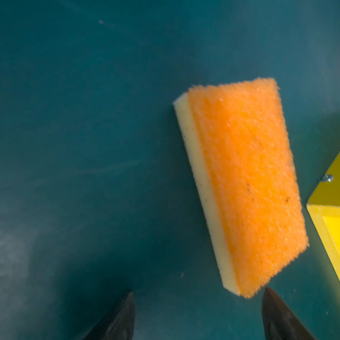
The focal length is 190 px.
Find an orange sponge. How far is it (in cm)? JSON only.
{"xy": [242, 188], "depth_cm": 11.3}
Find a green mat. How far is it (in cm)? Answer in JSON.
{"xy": [48, 147], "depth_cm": 8.3}
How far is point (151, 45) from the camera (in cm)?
10.5
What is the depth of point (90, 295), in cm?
9.1
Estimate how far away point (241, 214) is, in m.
0.113
